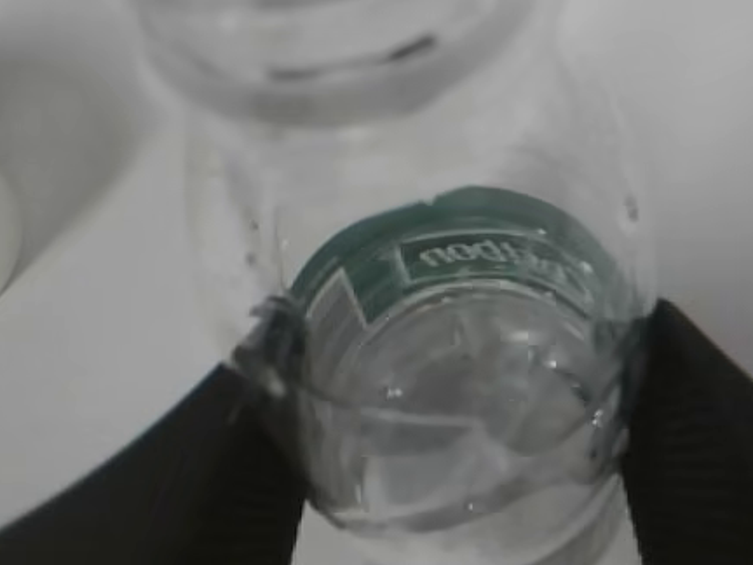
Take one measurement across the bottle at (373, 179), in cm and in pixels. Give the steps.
Real size ≈ 12.7 cm
Edge pixels: (193, 233), (612, 109)
Apparent size = sqrt((612 - 193)^2 + (233 - 109)^2) = 437 px
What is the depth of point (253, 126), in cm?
26.6
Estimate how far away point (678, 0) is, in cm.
26.9
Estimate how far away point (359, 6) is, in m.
0.284
